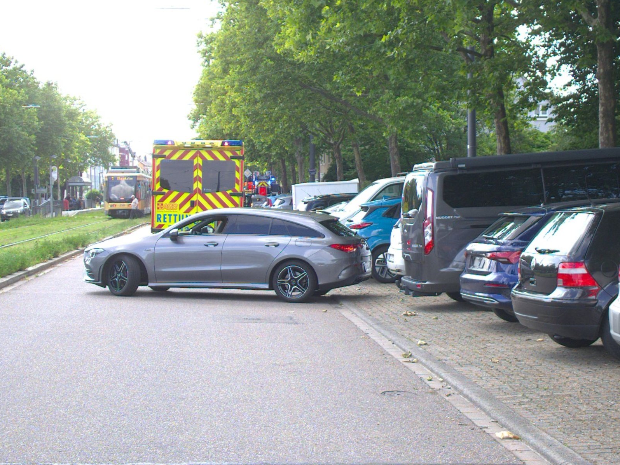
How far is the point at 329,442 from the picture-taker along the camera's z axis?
8.54 meters

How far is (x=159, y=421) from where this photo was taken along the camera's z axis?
924 cm

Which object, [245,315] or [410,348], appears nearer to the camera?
[410,348]

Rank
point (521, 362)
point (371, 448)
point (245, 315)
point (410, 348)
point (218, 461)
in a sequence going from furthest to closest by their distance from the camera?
point (245, 315), point (410, 348), point (521, 362), point (371, 448), point (218, 461)

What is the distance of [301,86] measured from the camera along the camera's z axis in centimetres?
5912

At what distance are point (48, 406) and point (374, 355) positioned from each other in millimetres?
4381

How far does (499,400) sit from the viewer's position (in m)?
10.2

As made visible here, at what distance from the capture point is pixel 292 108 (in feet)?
197

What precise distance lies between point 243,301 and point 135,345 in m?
6.57

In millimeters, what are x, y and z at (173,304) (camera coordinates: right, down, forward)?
(-1994, 1046, 19470)

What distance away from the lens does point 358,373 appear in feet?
39.7

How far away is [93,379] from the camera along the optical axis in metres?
11.4

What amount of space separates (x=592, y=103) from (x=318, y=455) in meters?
33.8

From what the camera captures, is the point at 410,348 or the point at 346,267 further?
the point at 346,267

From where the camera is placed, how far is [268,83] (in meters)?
62.3

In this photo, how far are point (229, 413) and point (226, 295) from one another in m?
11.9

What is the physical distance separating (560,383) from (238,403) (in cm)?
270

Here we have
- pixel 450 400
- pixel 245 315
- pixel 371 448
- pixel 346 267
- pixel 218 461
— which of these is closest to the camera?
pixel 218 461

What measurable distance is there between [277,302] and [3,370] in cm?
864

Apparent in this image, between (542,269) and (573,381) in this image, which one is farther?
(542,269)

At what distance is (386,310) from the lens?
18.9 meters

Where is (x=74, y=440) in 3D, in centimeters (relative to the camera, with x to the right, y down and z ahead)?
(-151, 132, 853)

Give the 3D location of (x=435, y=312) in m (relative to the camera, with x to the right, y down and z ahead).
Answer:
(1.72, 1.08, 18.25)
